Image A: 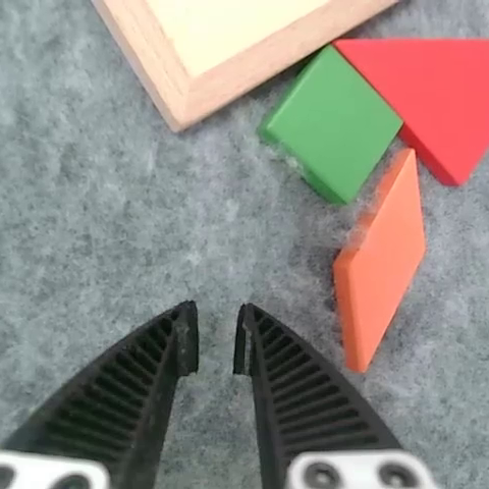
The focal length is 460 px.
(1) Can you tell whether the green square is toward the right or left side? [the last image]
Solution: Right.
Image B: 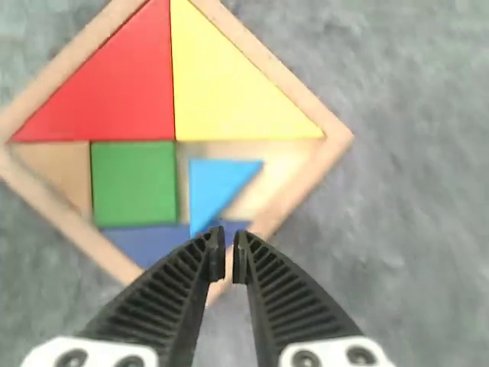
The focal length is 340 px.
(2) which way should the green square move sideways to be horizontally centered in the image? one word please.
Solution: Right.
